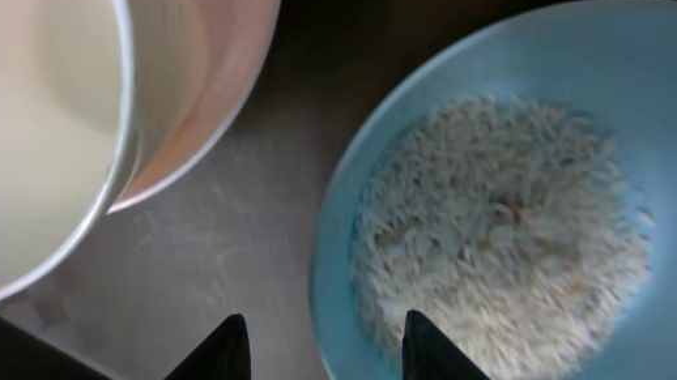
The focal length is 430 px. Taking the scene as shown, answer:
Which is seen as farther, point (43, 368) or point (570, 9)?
point (43, 368)

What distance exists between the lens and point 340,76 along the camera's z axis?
135 mm

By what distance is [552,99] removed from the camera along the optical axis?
12.0cm

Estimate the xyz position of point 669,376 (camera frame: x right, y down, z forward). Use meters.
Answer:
(0.093, 0.053, 0.122)

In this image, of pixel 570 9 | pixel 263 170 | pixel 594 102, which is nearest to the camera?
pixel 570 9

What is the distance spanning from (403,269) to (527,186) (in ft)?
0.144

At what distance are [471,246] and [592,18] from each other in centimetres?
6.6

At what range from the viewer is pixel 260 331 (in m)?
0.153

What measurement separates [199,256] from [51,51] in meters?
0.082

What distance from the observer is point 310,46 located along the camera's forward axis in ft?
0.439

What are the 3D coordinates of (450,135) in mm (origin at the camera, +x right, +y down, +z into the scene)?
(32, -16, 124)

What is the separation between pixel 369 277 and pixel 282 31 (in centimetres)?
8.1

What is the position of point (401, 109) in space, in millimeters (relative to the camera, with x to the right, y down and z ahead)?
(17, -22, 115)

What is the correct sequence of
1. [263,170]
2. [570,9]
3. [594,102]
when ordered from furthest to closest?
[263,170] → [594,102] → [570,9]

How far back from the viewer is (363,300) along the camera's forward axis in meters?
0.131

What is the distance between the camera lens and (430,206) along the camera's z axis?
0.128 m

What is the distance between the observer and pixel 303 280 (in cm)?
14.9

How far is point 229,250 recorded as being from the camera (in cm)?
14.7

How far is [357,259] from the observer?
0.131 m

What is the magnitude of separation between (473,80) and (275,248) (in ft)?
0.272

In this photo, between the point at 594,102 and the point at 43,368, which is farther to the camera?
the point at 43,368

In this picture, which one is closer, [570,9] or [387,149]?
[570,9]

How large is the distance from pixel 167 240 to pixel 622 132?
14.6cm
